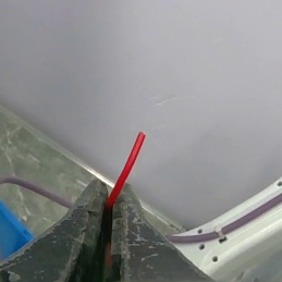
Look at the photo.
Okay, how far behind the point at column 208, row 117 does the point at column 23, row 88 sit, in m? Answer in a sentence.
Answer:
Compared with the point at column 208, row 117, the point at column 23, row 88 is farther from the lens by 0.161 m.
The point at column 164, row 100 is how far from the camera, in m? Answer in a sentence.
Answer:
Relative to the camera, the point at column 164, row 100 sits at a depth of 0.897 m.
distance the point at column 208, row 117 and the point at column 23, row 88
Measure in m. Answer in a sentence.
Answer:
The 3D distance between the point at column 208, row 117 and the point at column 23, row 88 comes to 0.423 m.
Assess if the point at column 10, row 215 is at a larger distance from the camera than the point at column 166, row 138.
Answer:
No
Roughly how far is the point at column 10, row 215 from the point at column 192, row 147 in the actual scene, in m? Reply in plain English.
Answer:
Straight-line distance, the point at column 10, row 215 to the point at column 192, row 147: 0.391 m.
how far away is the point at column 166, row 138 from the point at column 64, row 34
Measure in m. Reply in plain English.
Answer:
Straight-line distance, the point at column 64, row 34 to the point at column 166, row 138: 0.289 m.
